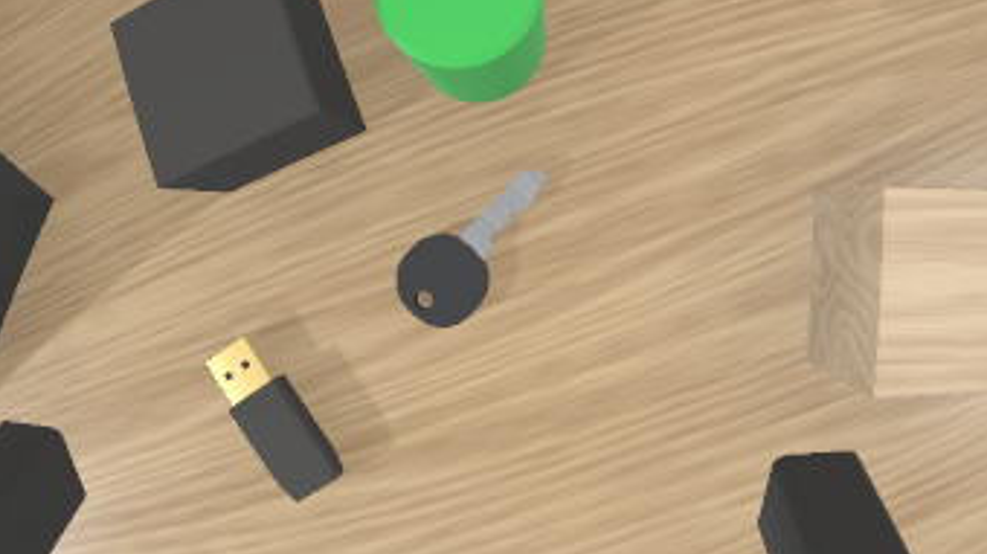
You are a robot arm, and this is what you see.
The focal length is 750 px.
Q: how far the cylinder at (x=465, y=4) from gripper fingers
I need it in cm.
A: 7.8
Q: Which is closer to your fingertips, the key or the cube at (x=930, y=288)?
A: key
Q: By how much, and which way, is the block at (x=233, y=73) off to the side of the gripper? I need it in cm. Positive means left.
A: 3.7
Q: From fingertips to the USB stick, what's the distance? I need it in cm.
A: 8.1
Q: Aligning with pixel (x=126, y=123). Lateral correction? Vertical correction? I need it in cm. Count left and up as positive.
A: (8.3, 2.6)
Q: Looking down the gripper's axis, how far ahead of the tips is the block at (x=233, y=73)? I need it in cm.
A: 6.1
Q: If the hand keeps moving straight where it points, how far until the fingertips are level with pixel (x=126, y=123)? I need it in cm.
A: 9.4
